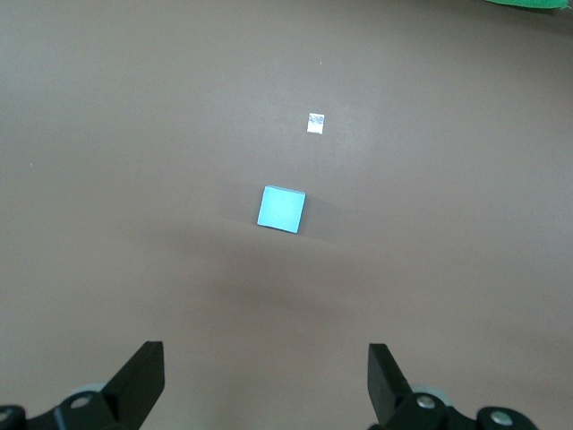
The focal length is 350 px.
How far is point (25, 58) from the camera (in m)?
0.550
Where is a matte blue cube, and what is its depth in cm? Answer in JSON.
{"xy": [281, 205], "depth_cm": 52.4}
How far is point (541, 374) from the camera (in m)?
0.604
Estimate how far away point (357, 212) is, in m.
0.573
